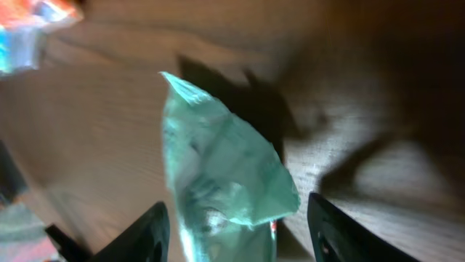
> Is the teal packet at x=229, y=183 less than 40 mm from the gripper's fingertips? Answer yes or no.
yes
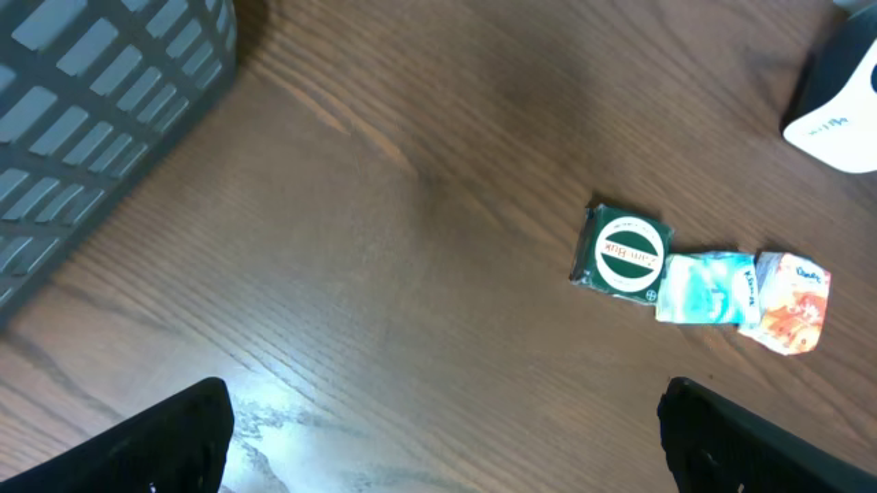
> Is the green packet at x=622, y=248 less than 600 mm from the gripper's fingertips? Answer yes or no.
yes
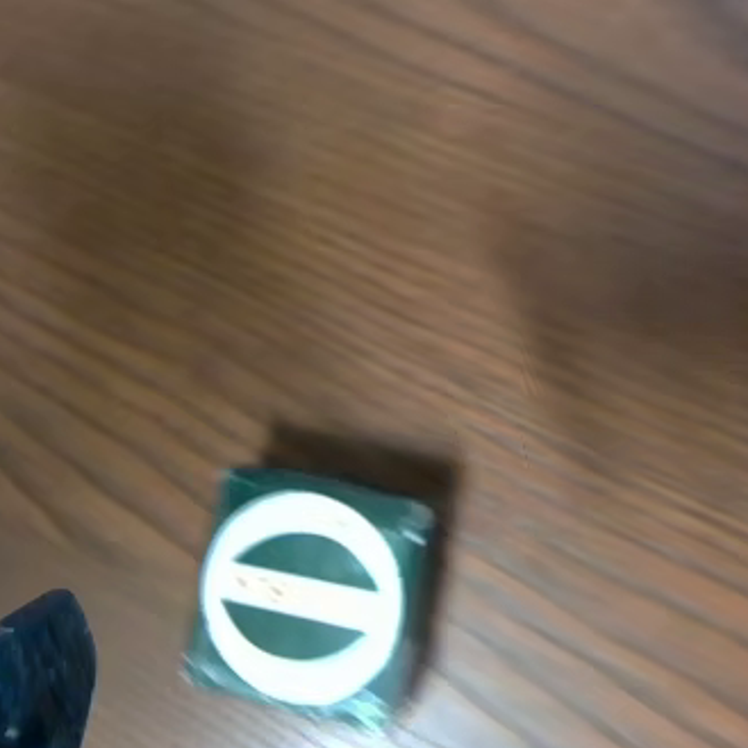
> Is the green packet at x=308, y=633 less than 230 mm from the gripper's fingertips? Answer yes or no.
yes
